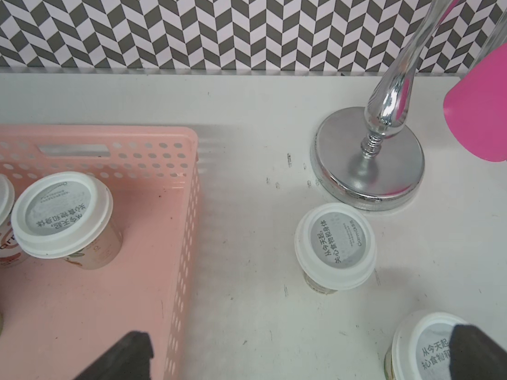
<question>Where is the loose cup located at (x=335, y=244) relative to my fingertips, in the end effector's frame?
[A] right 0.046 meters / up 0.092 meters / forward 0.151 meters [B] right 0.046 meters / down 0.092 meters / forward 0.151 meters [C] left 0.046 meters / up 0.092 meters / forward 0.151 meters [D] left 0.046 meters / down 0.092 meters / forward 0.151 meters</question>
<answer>[B] right 0.046 meters / down 0.092 meters / forward 0.151 meters</answer>
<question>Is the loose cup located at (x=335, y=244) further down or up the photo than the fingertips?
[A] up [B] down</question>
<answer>[A] up</answer>
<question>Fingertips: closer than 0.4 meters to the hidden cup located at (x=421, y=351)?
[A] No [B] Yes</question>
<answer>[B] Yes</answer>
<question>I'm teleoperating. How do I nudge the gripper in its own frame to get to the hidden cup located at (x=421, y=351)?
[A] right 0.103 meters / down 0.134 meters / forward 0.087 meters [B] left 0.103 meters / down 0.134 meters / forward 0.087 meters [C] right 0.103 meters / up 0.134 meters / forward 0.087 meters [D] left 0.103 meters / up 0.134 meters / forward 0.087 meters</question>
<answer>[A] right 0.103 meters / down 0.134 meters / forward 0.087 meters</answer>
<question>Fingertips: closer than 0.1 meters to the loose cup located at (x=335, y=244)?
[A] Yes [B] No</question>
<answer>[B] No</answer>
